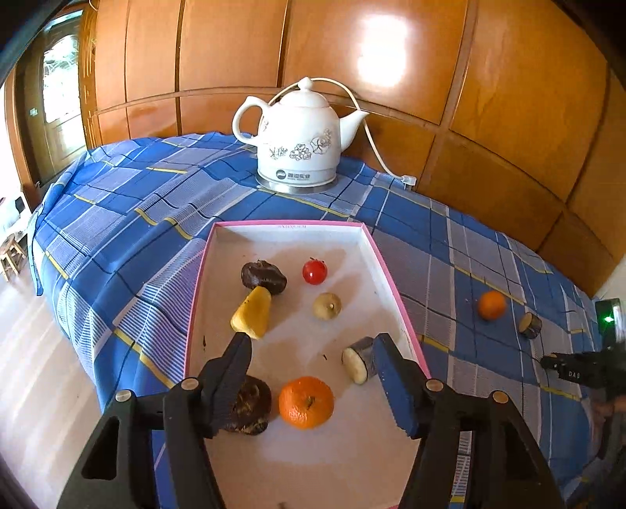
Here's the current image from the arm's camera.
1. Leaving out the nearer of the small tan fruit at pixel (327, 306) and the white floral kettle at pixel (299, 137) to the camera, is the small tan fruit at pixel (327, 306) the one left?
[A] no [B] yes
A
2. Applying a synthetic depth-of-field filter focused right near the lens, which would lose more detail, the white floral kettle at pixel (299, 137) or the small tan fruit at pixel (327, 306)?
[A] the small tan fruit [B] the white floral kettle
B
